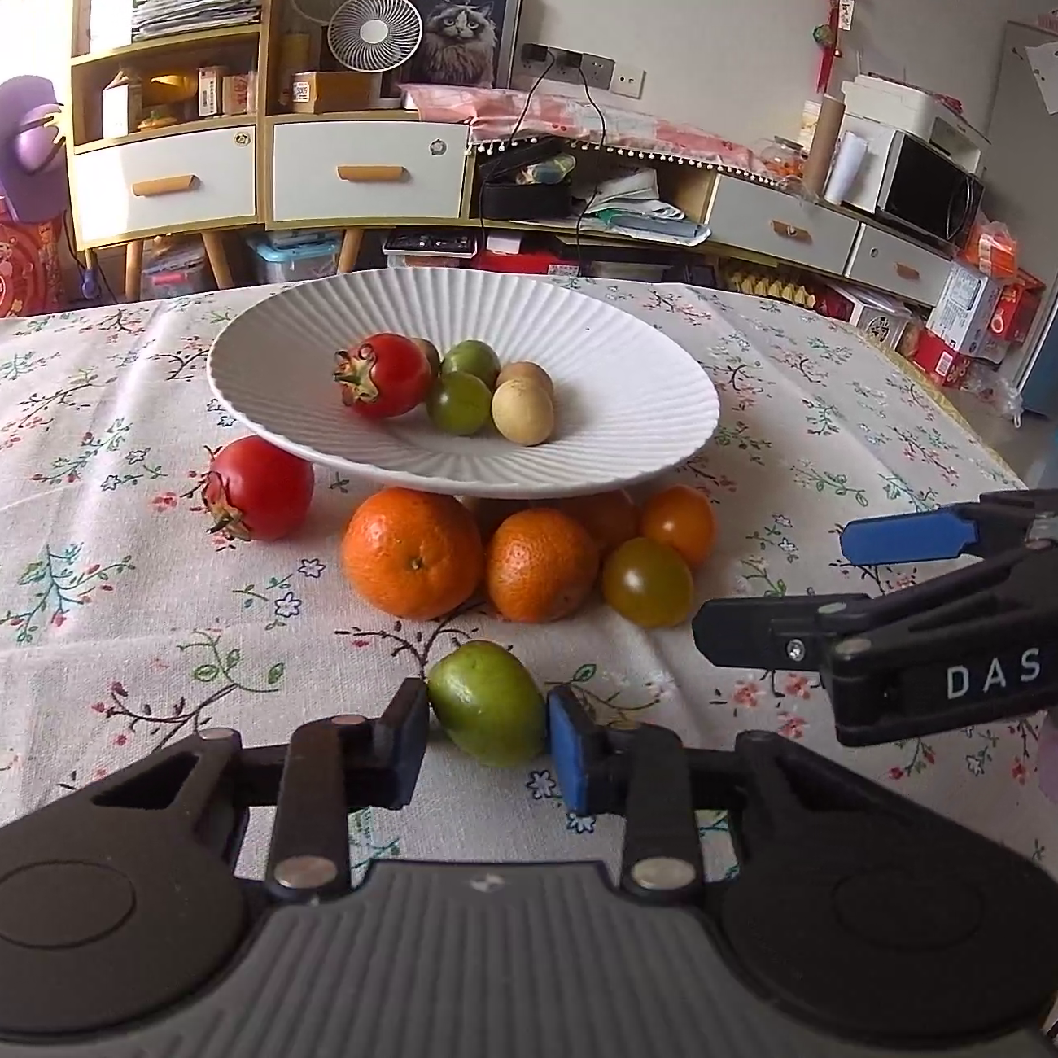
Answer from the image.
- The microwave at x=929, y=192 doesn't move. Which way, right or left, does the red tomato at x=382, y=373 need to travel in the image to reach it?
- Right
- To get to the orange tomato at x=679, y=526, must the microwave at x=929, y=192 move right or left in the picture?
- Left
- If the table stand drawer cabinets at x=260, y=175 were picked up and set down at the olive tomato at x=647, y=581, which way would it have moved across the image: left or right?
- Right
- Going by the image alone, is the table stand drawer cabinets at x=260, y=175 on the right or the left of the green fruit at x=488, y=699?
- Left
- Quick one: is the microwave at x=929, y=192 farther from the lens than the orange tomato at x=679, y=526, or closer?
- Farther
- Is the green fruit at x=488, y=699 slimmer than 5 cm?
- Yes
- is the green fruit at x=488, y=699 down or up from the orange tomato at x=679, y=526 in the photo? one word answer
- Down
